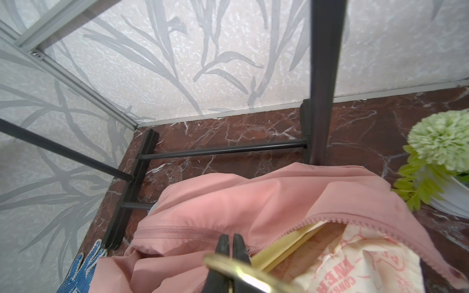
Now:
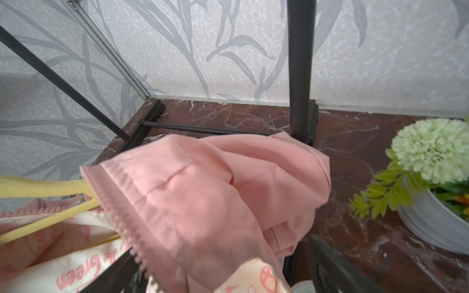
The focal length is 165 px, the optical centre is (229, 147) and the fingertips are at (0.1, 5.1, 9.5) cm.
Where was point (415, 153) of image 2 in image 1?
[437, 149]
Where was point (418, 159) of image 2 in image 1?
[440, 154]
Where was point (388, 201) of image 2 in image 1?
[420, 196]
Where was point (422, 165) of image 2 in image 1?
[445, 158]
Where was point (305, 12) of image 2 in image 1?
[329, 48]
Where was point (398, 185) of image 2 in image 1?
[424, 179]
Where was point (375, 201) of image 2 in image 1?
[408, 199]
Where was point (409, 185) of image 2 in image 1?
[434, 175]
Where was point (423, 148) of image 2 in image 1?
[444, 143]
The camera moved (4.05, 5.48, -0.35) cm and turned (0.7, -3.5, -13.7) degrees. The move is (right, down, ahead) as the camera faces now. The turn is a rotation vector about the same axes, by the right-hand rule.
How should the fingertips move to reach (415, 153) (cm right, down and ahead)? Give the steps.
In image 1: (437, 149)
Lens distortion: small
With the camera's turn undone = (437, 149) rotated by (-0.7, 3.5, 13.7) degrees = (458, 206)
Parallax in y = 206 - 153 = 53 px
Pixels from centre = 206 - 147 = 59 px
Depth = (focal length × move down - pixels from centre × move ahead) / parallax = (165 × 5.48 - 59 × (-0.35)) / 53 = (904.2 - (-20.65)) / 53 = 924.85 / 53 = 17.4 cm
Right of the camera ≈ 19.8 cm
Down from the camera ≈ 0.7 cm
From the fingertips = (right, down, depth) - fingertips = (19.8, 0.7, 17.4) - (0.1, 5.1, 9.5) = (19.7, -4.4, 7.9) cm
Between the fingers? no
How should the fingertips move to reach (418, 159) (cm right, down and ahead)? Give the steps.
In image 1: (440, 154)
Lens distortion: small
With the camera's turn undone = (440, 154) rotated by (-0.7, 3.5, 13.7) degrees = (461, 212)
Parallax in y = 212 - 159 = 53 px
Pixels from centre = 212 - 147 = 65 px
Depth = (focal length × move down - pixels from centre × move ahead) / parallax = (165 × 5.48 - 65 × (-0.35)) / 53 = (904.2 - (-22.75)) / 53 = 926.95 / 53 = 17.5 cm
Right of the camera = (x - centre x) × depth / focal length = (418 - 229) × 17.5 / 165 = 20.0 cm
Down from the camera = (y - centre y) × depth / focal length = (159 - 147) × 17.5 / 165 = 1.3 cm
From the fingertips = (right, down, depth) - fingertips = (20.0, 1.3, 17.5) - (0.1, 5.1, 9.5) = (19.9, -3.8, 8.0) cm
Between the fingers? no
